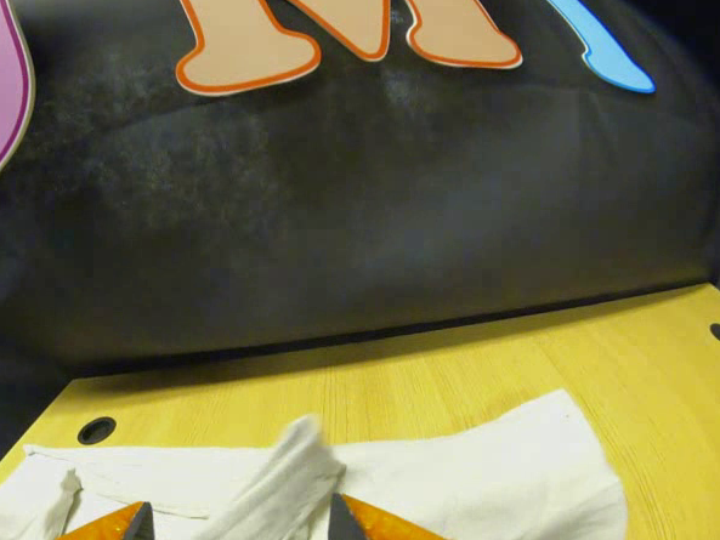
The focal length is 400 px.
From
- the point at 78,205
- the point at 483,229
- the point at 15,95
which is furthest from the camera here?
the point at 483,229

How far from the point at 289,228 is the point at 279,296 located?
0.090 meters

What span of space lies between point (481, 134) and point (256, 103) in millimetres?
222

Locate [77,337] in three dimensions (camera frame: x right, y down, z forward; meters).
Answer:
(-0.356, 0.087, 0.391)

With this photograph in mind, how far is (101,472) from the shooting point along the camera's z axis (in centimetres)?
26.6

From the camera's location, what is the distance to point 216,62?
274mm

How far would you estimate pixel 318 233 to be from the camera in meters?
0.391

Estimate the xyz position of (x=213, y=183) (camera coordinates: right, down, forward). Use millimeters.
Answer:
(-130, -96, 339)

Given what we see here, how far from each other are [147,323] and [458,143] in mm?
418

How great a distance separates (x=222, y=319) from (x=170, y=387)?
149 mm

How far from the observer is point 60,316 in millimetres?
363

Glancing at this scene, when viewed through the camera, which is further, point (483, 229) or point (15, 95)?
point (483, 229)

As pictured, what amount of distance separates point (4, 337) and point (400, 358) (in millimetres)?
543

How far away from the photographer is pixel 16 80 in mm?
202

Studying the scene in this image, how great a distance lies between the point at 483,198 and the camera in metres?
0.400

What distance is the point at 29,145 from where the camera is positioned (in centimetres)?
25.5

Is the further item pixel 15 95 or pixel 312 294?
pixel 312 294

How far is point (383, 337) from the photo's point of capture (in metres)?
0.518

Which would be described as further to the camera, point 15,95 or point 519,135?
point 519,135

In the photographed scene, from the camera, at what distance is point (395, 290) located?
0.436 metres

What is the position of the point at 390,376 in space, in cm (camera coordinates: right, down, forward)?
(3.9, 13.6, 43.3)

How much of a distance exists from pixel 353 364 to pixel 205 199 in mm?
278

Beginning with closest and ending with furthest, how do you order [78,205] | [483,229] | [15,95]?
[15,95] < [78,205] < [483,229]
